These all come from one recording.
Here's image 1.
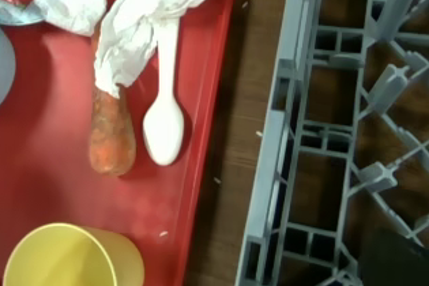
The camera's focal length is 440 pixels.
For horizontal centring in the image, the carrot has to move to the right.
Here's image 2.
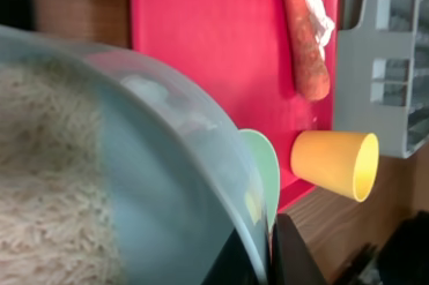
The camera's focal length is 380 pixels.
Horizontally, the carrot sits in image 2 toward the right.
